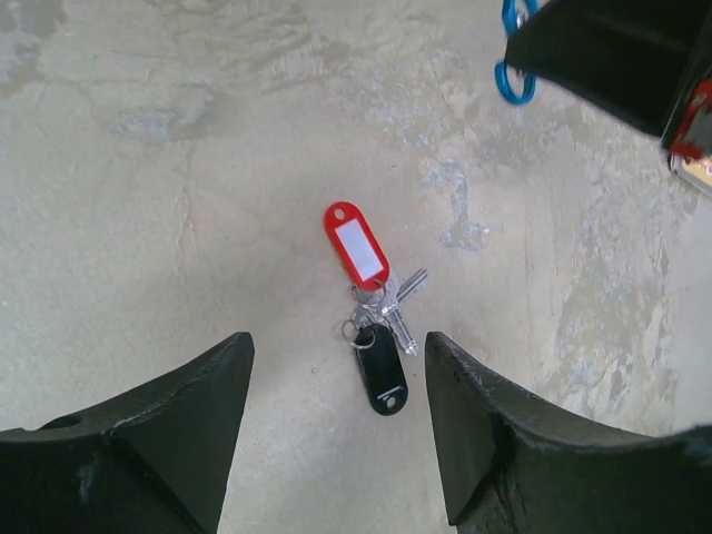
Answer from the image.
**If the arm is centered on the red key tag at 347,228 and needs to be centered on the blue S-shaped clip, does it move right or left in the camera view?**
Right

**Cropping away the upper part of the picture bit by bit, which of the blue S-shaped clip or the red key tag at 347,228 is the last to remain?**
The red key tag

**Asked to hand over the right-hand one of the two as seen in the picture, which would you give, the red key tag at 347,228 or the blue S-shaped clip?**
The blue S-shaped clip

